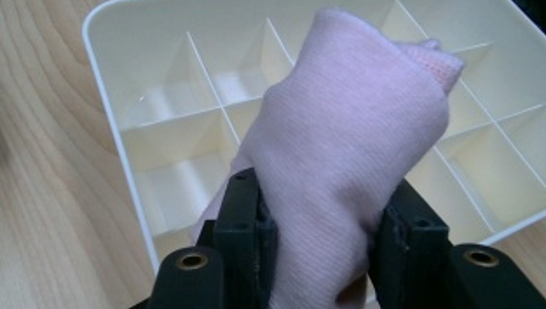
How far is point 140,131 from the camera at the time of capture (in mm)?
210

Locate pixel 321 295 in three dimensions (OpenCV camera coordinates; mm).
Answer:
(10, 29, 77)

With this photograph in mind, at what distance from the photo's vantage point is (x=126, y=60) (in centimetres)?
24.4

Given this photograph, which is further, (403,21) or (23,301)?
(403,21)

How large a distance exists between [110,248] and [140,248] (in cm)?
1.6

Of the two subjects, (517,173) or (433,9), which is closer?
(517,173)

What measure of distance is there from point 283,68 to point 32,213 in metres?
0.183

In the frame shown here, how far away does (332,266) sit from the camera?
0.077 meters

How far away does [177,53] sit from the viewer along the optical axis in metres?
0.260

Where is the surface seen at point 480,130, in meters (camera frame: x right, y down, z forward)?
(0.140, -0.016, 0.253)

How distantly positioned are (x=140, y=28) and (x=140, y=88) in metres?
0.051

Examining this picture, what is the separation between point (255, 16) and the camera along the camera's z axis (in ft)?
0.854

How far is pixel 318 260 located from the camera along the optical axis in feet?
0.252

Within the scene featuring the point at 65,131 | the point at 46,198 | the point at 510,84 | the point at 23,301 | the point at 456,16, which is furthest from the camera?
the point at 456,16

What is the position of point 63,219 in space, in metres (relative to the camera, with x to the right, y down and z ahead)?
(-0.123, 0.038, 0.223)

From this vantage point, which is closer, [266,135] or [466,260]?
[466,260]

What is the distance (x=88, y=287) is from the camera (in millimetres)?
206

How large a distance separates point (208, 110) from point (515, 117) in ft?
0.692

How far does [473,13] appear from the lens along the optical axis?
30.7 centimetres

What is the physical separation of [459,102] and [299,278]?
0.800ft

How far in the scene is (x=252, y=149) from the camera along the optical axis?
93 mm

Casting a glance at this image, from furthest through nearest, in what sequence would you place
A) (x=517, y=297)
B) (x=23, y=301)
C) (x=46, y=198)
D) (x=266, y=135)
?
(x=46, y=198) → (x=23, y=301) → (x=266, y=135) → (x=517, y=297)

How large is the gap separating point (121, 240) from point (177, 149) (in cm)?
6.3
